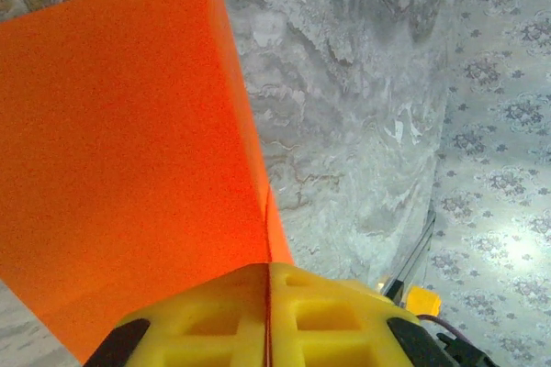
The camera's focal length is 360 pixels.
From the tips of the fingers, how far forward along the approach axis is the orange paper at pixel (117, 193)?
24 mm
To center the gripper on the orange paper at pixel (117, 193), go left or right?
Left
